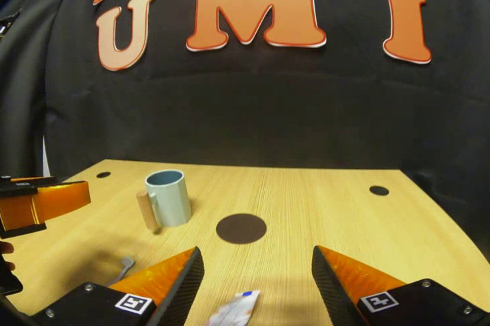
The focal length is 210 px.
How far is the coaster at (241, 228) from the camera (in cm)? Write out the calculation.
Actual span ≈ 8.3 cm
Edge pixels: (216, 228), (266, 228)
Span in pixels = 266 − 216 = 50 px
Depth = focal length × actual span / span in pixels = 210 × 8.3 / 50 = 34.9 cm
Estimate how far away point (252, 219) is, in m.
0.359
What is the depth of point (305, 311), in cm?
17.7
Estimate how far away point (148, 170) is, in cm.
58.8
